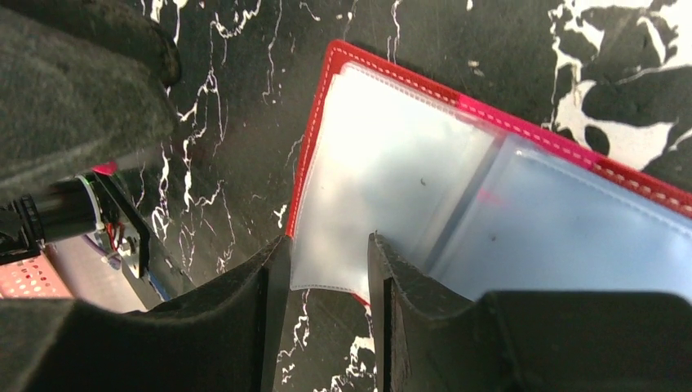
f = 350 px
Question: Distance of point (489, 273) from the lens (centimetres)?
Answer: 11.6cm.

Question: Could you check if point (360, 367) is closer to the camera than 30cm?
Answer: Yep.

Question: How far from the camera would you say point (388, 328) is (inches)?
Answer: 3.3in.

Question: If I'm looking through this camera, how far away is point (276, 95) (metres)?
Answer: 0.175m.

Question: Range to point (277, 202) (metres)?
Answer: 0.195m.

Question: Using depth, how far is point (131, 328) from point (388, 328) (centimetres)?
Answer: 5.7cm.

